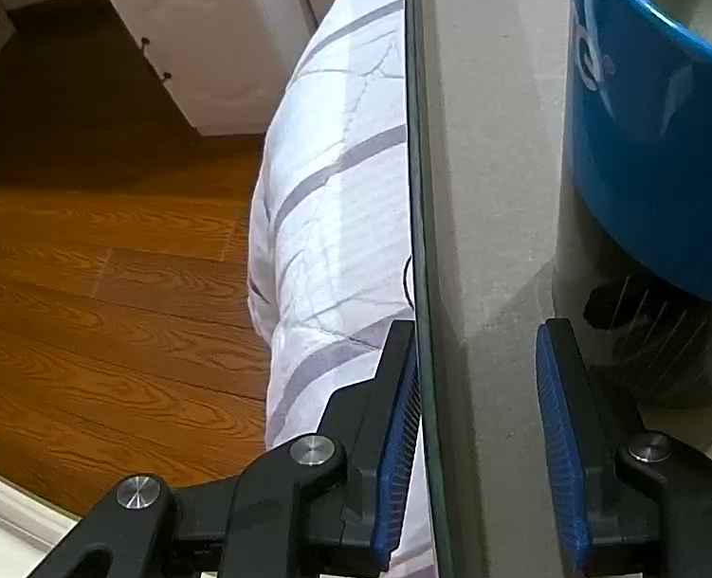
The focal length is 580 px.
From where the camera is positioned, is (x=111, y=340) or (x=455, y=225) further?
(x=111, y=340)

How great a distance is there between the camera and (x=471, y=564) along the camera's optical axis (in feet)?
0.410

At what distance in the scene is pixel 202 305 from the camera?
1024 mm

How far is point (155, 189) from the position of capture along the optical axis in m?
1.177

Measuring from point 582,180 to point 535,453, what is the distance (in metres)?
0.079

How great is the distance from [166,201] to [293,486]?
3.805ft

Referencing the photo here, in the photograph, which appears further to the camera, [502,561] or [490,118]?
[490,118]

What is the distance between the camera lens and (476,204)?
168 mm

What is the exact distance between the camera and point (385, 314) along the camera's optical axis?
160 millimetres

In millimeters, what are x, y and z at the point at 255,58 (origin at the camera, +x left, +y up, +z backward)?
(188, 393, -961)

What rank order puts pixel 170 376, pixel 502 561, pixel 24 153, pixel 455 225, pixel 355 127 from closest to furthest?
pixel 502 561
pixel 455 225
pixel 355 127
pixel 170 376
pixel 24 153

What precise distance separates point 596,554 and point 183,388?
3.173 feet

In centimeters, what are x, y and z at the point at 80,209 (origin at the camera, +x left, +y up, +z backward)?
(63.9, 15.2, -122.8)

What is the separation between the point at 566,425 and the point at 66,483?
3.591 ft

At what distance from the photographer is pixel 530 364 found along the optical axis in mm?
145

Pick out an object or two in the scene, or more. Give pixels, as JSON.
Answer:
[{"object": "box wall", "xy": [418, 228]}]

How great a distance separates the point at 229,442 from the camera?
2.967ft

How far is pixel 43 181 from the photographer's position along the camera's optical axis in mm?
1314
